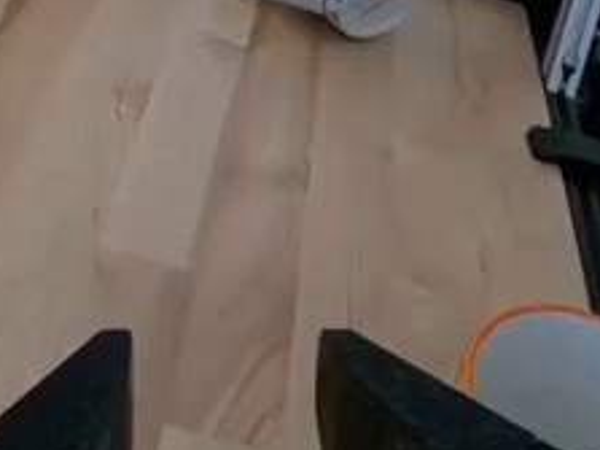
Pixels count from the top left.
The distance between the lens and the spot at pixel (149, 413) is 332mm.
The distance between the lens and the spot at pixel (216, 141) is 459mm.
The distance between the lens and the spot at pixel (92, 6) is 508mm.
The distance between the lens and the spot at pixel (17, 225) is 373mm.
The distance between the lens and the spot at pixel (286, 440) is 346mm.
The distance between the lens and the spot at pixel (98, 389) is 85mm.
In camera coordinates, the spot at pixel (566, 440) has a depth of 294mm.
